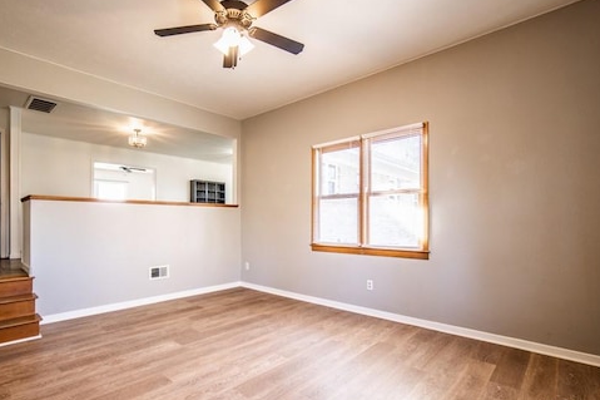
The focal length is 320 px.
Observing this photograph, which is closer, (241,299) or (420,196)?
(420,196)

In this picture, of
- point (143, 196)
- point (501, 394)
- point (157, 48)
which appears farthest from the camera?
point (143, 196)

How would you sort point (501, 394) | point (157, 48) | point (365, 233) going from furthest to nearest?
point (365, 233) → point (157, 48) → point (501, 394)

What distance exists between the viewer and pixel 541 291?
277 cm

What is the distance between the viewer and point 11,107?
4374 millimetres

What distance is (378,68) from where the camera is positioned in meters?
3.77

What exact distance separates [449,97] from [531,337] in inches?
90.5

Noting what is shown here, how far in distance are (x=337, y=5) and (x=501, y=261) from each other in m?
2.59

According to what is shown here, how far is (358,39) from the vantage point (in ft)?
10.4

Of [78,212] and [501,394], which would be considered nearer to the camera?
[501,394]

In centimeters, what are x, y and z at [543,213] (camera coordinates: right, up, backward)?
(200, -13, -281)

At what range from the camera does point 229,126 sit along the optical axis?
5.28 m

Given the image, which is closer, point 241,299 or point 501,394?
point 501,394

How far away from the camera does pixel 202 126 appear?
15.9 feet

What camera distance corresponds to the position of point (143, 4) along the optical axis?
2.57 meters

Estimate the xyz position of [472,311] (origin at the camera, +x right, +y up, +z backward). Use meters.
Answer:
(1.60, -1.06, -3.06)

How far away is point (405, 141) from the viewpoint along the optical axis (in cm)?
365

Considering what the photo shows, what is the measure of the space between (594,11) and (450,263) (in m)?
2.26

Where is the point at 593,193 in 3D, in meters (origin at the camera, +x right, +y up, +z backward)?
(2.23, 0.03, -2.63)

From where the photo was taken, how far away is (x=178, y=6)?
262 centimetres

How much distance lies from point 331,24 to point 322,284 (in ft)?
9.62

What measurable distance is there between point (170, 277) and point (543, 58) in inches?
184

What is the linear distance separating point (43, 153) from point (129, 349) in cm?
500
